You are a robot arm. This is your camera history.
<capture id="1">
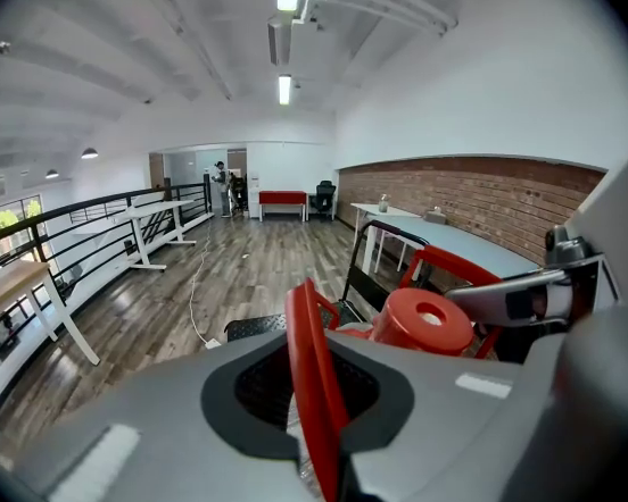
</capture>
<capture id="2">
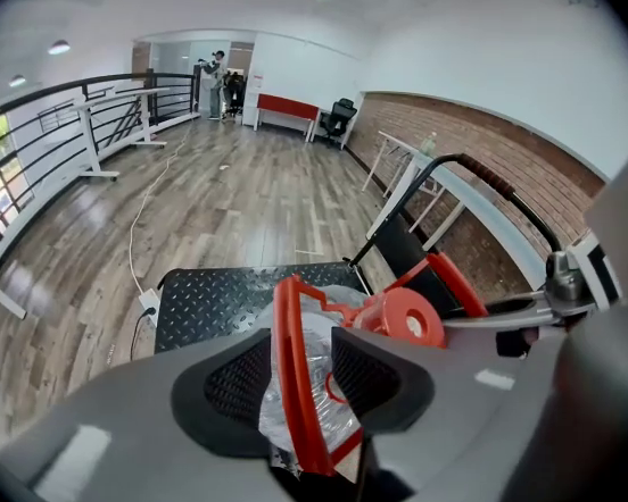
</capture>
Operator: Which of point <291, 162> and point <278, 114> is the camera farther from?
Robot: point <278, 114>
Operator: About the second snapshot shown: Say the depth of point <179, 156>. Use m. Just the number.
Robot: 0.92
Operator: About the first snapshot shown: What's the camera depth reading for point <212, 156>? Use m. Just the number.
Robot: 3.08
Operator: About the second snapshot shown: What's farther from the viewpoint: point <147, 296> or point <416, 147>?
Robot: point <416, 147>
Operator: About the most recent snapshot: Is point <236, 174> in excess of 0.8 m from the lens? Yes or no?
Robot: yes
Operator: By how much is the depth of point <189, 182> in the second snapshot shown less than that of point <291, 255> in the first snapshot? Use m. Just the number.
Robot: 0.78
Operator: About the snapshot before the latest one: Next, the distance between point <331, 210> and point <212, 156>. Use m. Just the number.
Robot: 2.87
